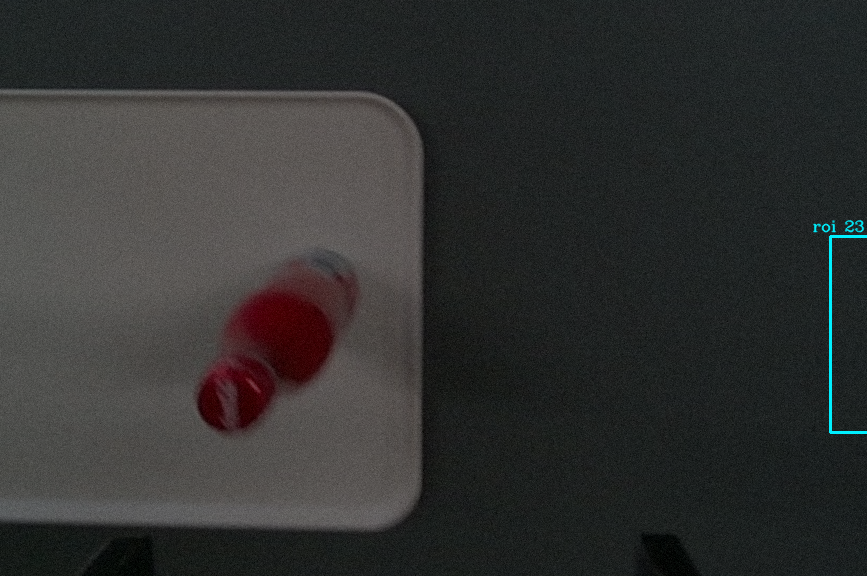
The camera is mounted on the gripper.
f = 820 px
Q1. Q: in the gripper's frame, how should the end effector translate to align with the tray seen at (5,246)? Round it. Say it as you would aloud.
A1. twenty-five centimetres to the left, two centimetres up

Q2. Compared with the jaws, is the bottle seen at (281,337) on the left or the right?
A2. left

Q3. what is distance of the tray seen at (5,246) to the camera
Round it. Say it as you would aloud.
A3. forty-nine centimetres

